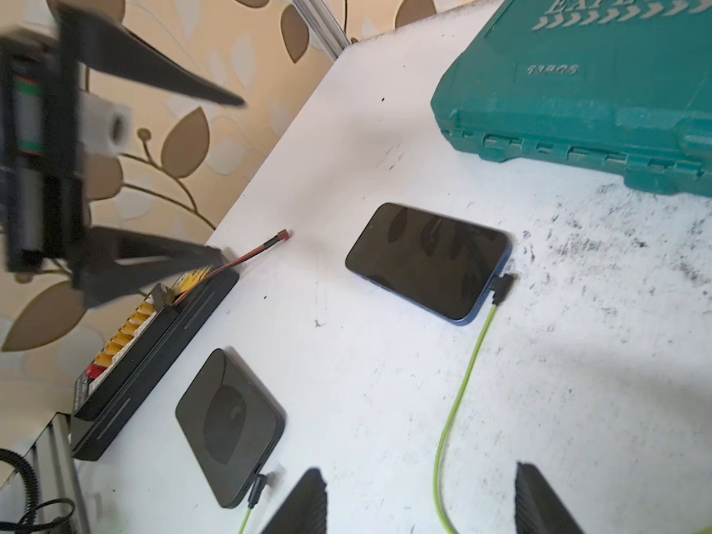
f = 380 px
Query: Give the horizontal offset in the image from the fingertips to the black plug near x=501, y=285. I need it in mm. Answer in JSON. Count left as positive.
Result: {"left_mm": -60}
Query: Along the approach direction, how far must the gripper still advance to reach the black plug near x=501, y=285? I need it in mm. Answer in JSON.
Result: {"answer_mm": 161}
